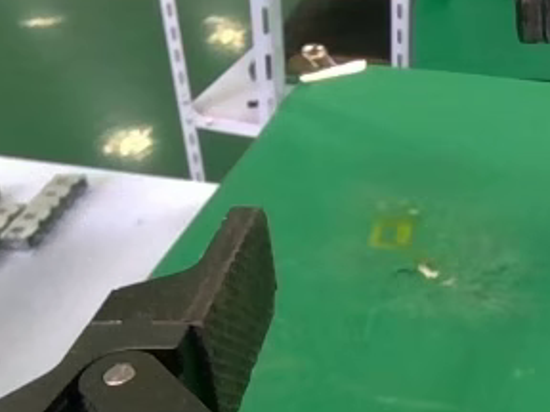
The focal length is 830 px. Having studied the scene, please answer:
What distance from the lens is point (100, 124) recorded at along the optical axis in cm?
247.5

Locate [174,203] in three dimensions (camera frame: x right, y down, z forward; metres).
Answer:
(-0.100, -0.004, 0.936)

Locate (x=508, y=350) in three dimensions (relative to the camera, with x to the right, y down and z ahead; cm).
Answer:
(15.7, 9.8, 54.7)

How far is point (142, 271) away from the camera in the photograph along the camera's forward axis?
0.848 m

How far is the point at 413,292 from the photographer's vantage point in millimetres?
606

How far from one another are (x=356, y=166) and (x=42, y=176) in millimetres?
409

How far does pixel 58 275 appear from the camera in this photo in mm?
857

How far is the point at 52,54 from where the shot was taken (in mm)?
2870

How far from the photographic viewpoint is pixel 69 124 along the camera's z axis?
2489 mm

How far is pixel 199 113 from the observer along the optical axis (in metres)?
1.850

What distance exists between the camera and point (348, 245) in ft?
2.159

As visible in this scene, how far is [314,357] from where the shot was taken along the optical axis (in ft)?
1.846

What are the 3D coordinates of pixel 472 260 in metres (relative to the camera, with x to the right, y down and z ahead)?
(0.152, 0.042, 0.628)
